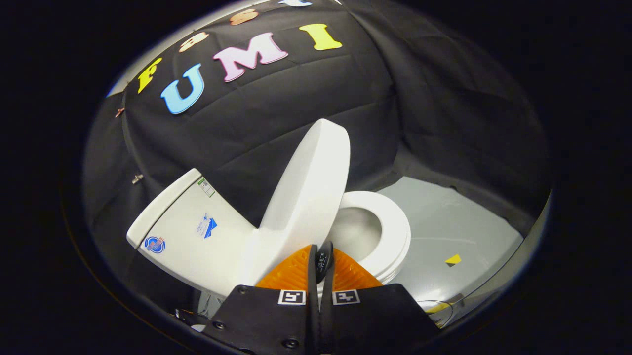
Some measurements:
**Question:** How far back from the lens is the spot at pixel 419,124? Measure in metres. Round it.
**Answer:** 0.69 m.

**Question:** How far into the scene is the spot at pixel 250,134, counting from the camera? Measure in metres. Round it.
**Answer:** 0.67 m.

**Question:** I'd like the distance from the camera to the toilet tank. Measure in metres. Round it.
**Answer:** 0.24 m.

